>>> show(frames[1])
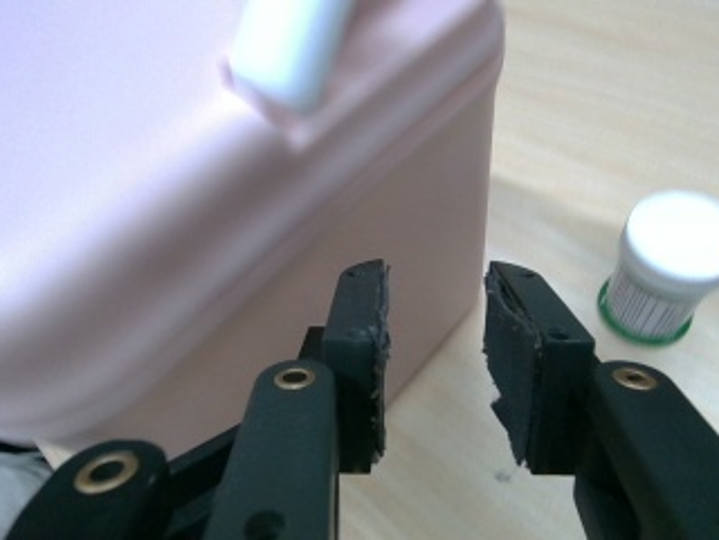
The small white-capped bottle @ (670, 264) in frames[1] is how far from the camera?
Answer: approximately 16.7 cm
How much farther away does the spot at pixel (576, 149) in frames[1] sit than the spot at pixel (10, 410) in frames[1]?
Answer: approximately 19.3 cm
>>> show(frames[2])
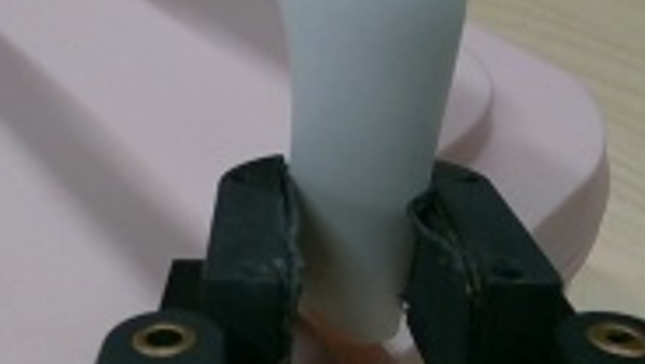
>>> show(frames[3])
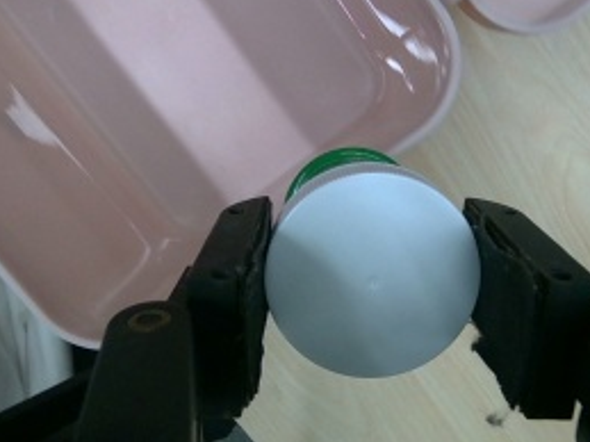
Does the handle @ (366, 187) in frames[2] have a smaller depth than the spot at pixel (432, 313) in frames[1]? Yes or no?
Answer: yes
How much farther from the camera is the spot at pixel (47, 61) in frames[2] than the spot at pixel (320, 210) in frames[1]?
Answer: 5.6 cm
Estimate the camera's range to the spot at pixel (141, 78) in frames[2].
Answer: approximately 16.7 cm
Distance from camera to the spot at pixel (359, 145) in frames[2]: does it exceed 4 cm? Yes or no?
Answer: yes
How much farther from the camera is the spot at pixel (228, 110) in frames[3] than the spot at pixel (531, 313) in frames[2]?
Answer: 19.6 cm
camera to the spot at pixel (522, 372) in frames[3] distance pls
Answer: approximately 6.6 cm
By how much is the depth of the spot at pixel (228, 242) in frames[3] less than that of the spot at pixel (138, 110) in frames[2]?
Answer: 8.3 cm
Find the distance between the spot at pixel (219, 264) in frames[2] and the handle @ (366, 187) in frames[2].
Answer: approximately 2.5 cm
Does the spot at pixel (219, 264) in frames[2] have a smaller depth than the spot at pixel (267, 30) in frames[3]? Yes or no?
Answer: yes
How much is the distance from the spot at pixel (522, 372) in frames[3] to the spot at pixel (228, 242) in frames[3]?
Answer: approximately 4.6 cm
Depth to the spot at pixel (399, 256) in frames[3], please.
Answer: approximately 7.8 cm
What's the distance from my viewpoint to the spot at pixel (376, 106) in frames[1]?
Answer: approximately 11.2 cm
